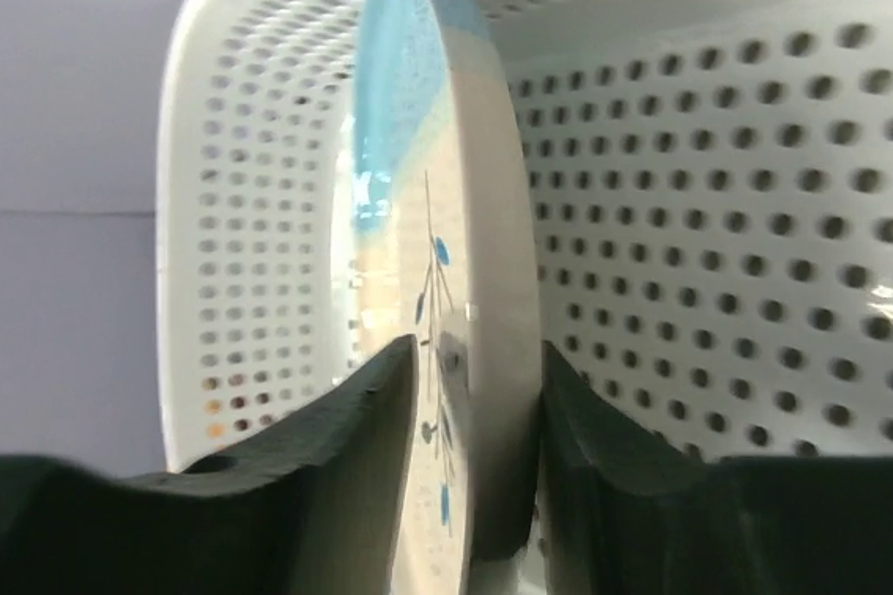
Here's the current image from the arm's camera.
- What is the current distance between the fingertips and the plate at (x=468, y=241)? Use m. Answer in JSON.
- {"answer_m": 0.047}
